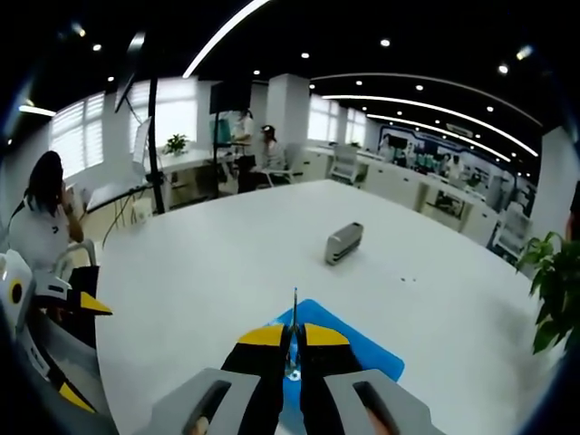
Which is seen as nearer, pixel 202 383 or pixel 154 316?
pixel 202 383

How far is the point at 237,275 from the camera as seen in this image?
0.362 m

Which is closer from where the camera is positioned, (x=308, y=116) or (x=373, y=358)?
(x=373, y=358)

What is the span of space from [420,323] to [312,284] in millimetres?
230

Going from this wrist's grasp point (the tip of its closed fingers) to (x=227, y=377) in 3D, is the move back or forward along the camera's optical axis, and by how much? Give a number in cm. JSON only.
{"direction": "back", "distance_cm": 7.5}

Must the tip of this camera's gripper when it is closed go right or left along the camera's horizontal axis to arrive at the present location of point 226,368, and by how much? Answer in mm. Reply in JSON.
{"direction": "left", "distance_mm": 29}

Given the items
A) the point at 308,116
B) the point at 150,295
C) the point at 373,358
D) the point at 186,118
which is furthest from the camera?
the point at 308,116

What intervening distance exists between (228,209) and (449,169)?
5422 millimetres

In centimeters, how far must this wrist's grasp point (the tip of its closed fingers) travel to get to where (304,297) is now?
20.8

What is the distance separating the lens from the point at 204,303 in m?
0.289

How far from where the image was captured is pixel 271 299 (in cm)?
31.5

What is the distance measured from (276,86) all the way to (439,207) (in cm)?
465.4

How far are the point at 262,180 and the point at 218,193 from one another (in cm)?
54.9

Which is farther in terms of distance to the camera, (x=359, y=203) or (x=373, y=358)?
(x=359, y=203)

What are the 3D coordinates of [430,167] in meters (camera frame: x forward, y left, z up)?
(3.958, -3.749, 1.763)

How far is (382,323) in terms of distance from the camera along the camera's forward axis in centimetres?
27.5

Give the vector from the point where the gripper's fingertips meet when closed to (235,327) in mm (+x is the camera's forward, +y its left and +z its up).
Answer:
(131, 91, -83)

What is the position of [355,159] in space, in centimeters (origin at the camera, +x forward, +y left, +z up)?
(260.3, -94.8, 109.5)

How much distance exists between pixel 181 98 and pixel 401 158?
568.4 cm

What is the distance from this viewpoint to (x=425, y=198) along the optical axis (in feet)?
8.337

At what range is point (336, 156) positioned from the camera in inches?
111.27

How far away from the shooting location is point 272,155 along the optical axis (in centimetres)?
212.3

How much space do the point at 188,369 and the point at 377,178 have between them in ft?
9.086

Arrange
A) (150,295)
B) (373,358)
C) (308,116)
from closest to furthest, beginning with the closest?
1. (373,358)
2. (150,295)
3. (308,116)

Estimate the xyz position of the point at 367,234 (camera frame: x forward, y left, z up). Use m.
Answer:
(0.551, -0.229, -0.006)

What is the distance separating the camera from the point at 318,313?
0.246 m

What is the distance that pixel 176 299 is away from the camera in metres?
0.283
